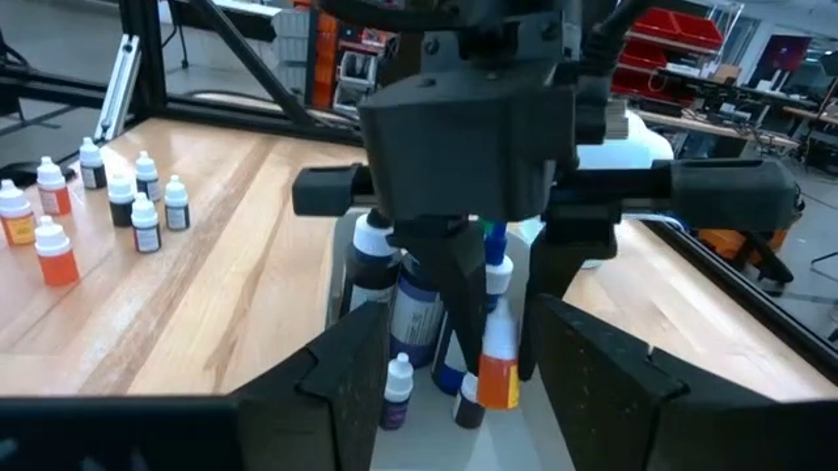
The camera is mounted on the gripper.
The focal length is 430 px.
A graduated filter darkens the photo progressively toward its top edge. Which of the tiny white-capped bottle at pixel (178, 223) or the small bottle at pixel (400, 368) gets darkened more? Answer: the tiny white-capped bottle
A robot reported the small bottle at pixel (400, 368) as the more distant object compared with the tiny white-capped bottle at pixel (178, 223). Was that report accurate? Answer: no
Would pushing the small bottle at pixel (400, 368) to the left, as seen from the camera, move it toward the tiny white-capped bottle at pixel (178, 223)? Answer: yes
